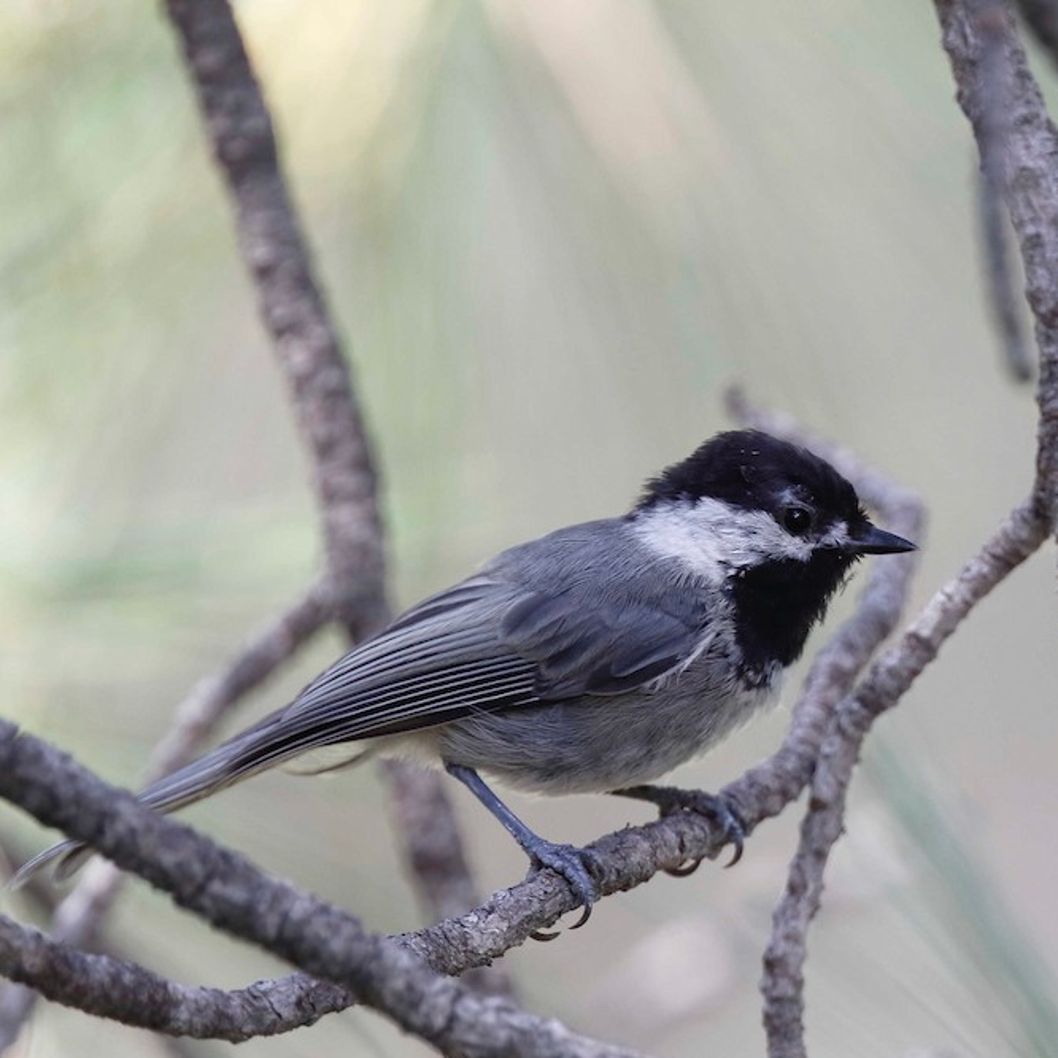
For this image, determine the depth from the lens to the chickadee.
About 33.4 cm
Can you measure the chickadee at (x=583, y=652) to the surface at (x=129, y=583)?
About 5.8 cm
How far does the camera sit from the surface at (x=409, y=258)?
About 31.1 cm
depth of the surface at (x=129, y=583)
About 30.6 cm
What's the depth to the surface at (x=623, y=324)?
About 30.5 cm
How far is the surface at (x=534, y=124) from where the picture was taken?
About 30.1 cm
